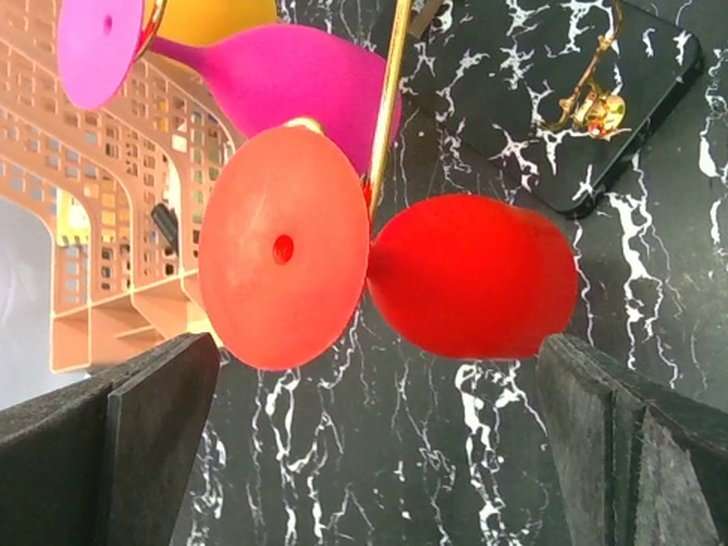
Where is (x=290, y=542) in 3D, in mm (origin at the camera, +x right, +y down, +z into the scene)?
(-67, 248, 542)

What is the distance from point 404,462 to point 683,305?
24.6cm

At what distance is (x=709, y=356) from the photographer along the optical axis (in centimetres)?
34.7

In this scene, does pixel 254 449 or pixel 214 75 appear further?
pixel 254 449

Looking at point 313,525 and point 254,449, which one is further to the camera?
point 254,449

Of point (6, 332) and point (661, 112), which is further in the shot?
point (6, 332)

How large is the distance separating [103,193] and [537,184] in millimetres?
489

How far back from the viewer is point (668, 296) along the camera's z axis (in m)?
0.366

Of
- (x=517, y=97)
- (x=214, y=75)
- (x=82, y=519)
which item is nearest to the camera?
(x=82, y=519)

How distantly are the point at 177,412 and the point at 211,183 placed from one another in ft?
1.610

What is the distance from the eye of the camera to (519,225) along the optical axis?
0.813ft

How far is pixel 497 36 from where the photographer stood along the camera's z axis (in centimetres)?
44.7

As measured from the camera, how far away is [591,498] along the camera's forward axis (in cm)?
10.8

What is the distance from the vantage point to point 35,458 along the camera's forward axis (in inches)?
3.14

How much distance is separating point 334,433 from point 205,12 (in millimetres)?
349

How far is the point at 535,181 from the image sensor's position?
0.413 meters

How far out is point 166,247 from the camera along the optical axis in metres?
0.634

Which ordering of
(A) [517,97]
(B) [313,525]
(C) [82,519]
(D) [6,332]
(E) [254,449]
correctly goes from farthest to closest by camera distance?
1. (D) [6,332]
2. (E) [254,449]
3. (B) [313,525]
4. (A) [517,97]
5. (C) [82,519]

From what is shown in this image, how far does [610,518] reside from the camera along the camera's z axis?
0.098 metres

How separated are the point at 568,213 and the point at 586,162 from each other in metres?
0.036

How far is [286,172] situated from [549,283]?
0.446 feet

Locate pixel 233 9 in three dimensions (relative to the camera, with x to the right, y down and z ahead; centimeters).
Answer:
(-8.9, -18.1, 41.2)

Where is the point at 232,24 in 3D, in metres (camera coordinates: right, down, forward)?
(-0.091, -0.172, 0.414)
